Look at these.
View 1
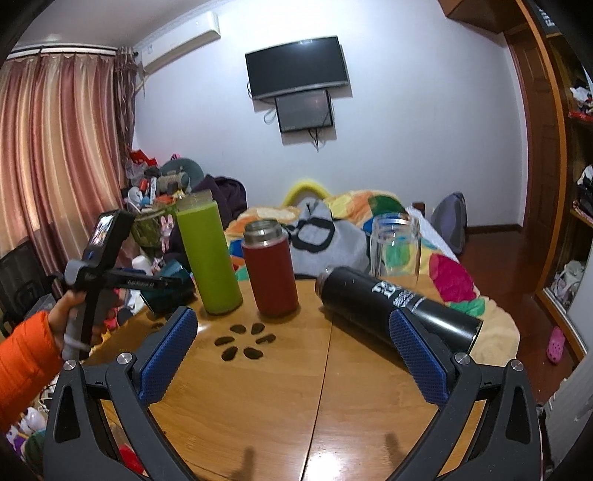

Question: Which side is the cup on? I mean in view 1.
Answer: right

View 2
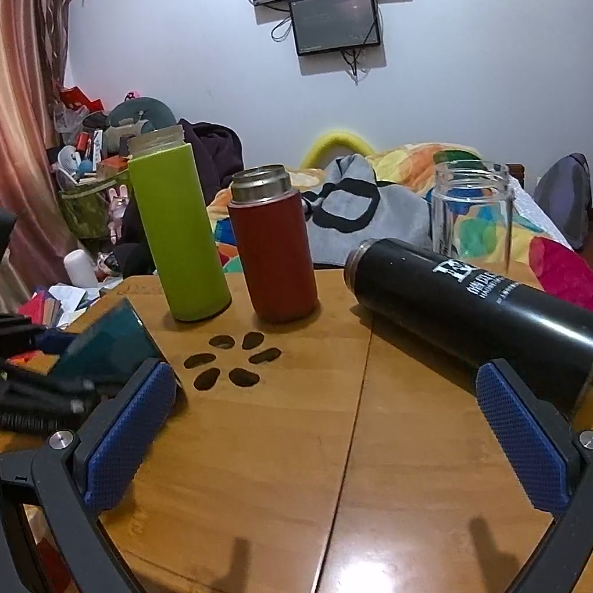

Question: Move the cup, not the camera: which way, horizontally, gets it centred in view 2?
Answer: right

